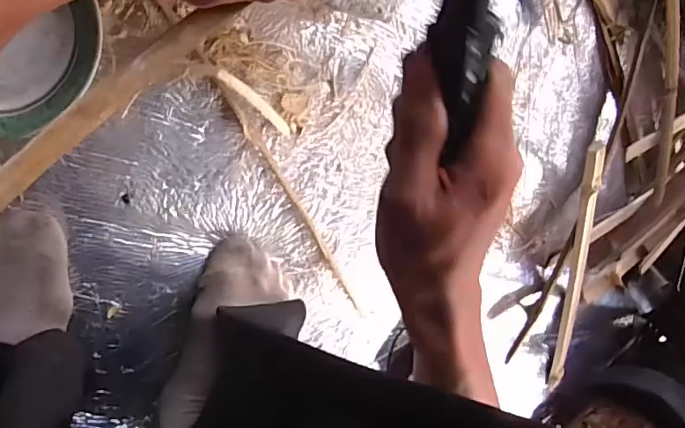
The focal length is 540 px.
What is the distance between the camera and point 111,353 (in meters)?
0.425

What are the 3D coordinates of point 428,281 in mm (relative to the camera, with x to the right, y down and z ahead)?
(43, 33, 265)

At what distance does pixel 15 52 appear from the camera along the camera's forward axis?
0.959ft

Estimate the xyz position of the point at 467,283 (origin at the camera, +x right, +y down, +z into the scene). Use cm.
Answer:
(6.7, 3.6, 28.0)

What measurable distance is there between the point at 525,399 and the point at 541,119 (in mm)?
577

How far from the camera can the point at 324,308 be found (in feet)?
1.690

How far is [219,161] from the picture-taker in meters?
0.399

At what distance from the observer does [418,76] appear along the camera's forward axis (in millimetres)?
234

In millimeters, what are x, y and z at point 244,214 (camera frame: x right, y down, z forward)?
(-79, 1, 432)

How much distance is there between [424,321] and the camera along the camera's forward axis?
0.283 meters

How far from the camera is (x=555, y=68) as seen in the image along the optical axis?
0.545 meters

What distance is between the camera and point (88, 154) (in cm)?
34.5

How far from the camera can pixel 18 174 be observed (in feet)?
0.760

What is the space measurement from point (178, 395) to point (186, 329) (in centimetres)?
5.9
